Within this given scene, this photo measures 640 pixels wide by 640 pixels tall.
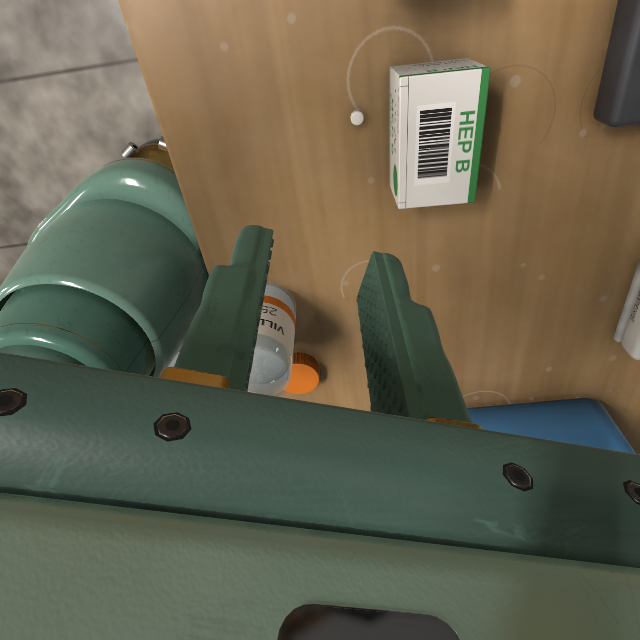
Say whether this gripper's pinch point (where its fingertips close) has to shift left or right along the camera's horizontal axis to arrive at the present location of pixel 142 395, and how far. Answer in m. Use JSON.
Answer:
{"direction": "left", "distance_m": 0.024}

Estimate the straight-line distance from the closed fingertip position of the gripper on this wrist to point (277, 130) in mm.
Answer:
222

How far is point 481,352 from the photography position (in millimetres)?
464

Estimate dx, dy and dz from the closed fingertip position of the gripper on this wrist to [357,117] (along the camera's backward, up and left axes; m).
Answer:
(-0.170, 0.129, -0.028)

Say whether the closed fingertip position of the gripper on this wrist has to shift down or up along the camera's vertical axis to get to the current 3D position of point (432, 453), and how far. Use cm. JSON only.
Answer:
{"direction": "down", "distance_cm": 3.9}

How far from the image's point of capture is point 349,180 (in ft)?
1.167

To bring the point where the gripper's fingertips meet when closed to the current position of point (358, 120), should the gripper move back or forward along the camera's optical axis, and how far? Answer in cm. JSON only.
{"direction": "forward", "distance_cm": 17.2}

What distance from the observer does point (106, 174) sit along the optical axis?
0.903m

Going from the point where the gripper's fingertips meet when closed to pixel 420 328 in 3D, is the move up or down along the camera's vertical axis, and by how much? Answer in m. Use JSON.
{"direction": "down", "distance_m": 0.021}

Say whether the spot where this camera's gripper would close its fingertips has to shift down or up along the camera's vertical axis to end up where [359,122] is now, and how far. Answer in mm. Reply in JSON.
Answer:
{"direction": "up", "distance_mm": 127}

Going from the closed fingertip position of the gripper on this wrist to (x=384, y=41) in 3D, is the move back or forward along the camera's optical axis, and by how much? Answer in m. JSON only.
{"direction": "forward", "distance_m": 0.147}

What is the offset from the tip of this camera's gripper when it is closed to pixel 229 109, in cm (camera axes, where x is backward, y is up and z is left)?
(-17.3, 13.6, 6.6)

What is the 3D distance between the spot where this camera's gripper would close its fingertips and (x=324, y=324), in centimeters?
29.2

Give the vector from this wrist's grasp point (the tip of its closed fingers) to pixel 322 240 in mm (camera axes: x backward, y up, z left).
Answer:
(-236, 51, -3)

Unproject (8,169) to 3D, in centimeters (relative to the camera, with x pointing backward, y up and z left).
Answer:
(-114.6, 39.2, 81.1)

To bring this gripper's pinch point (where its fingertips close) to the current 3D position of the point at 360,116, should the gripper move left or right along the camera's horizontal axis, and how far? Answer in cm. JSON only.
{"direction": "right", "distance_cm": 3.1}

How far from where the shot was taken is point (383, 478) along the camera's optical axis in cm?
6.0
